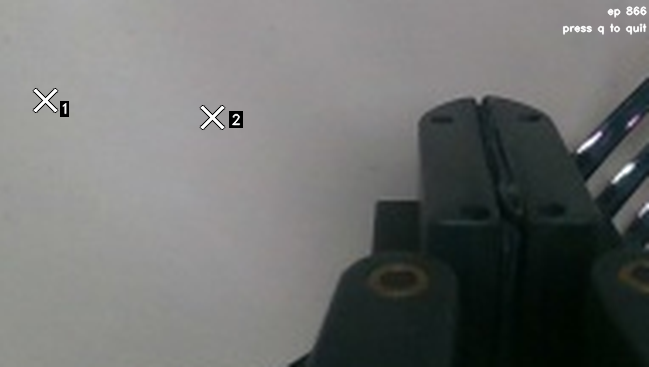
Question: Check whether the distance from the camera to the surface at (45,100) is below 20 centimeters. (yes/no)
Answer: yes

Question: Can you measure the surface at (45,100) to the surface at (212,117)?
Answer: 2.6 centimeters

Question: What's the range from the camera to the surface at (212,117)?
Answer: 11.7 centimeters

